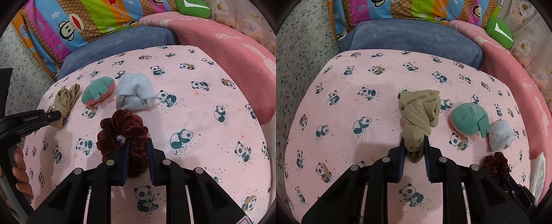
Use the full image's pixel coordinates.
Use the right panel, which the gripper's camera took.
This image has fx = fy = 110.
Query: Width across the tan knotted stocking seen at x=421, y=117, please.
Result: roughly 45 millimeters
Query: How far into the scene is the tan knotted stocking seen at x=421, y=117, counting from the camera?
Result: Somewhere near 129 millimeters.
